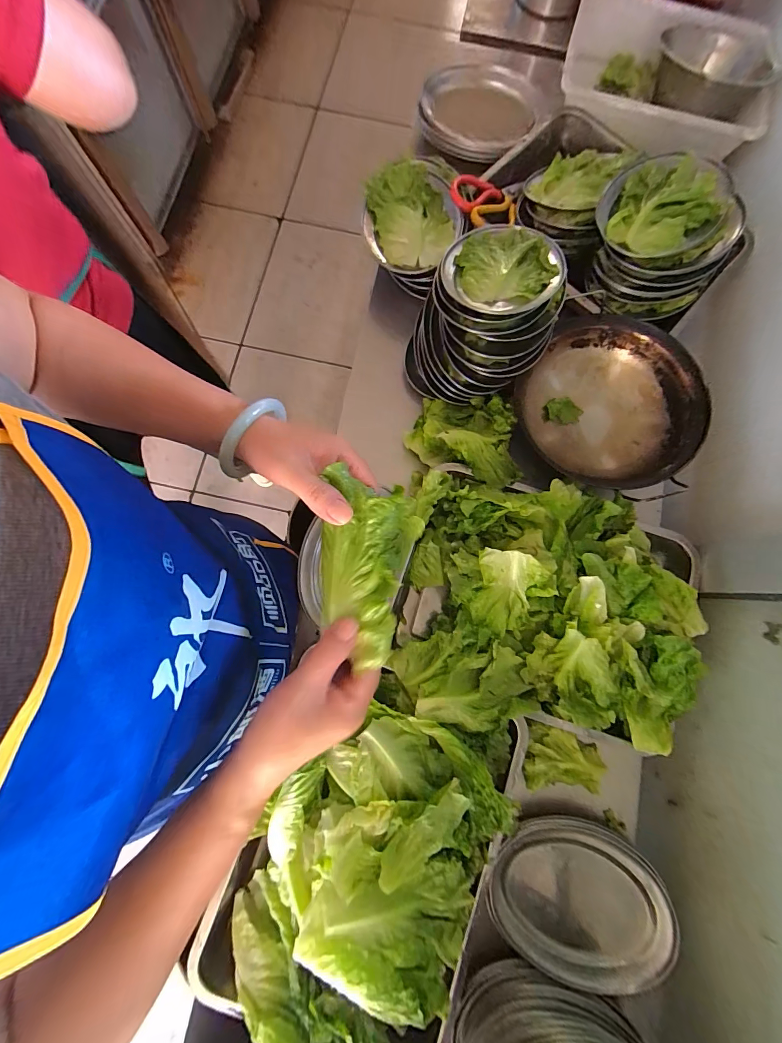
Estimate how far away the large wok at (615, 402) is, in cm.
54.5
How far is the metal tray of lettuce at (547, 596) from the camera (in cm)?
48.1
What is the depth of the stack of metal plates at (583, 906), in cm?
44.0
